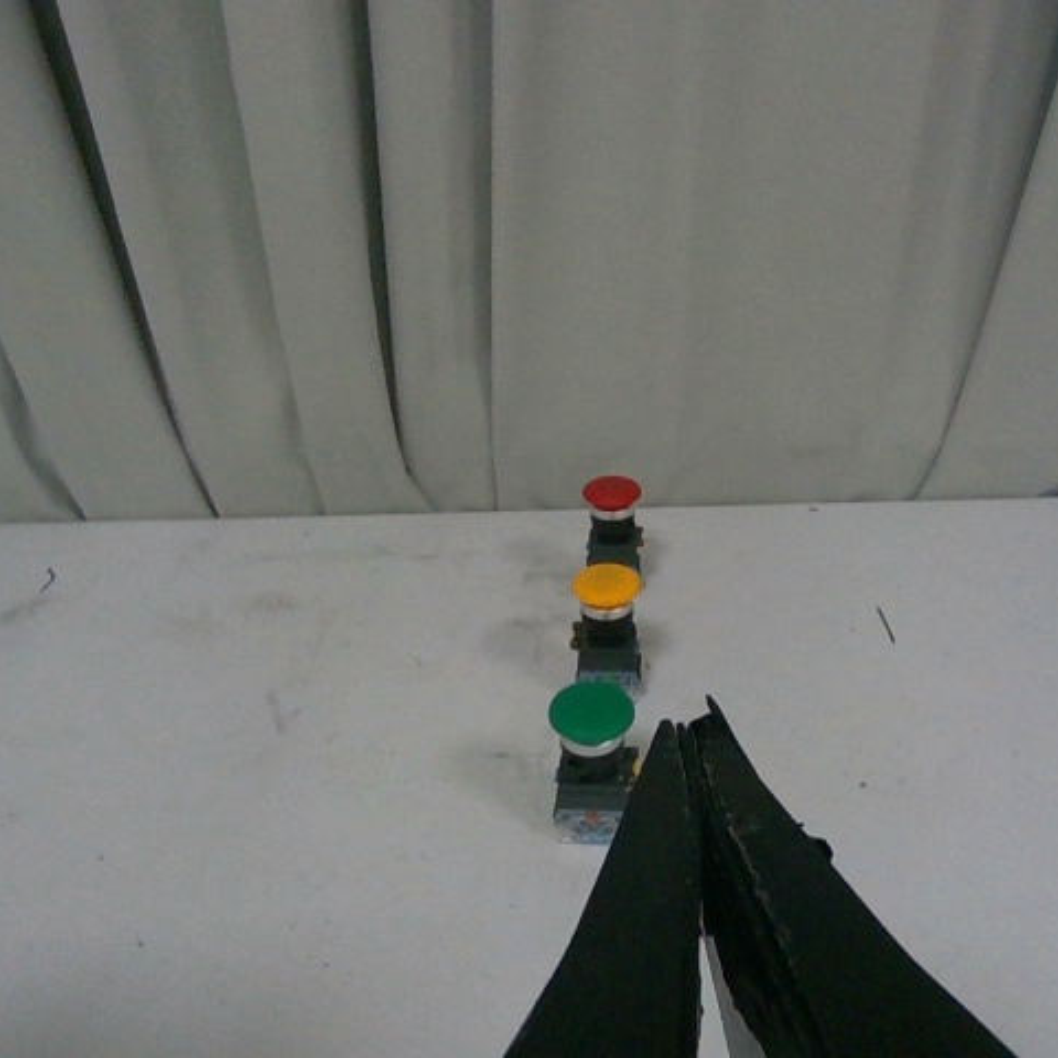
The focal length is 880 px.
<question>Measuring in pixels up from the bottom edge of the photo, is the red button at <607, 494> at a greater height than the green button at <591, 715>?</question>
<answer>yes</answer>
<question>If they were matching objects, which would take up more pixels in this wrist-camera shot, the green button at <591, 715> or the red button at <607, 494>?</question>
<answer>the green button</answer>
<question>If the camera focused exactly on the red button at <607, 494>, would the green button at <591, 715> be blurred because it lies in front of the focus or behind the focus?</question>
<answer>in front of the focus</answer>
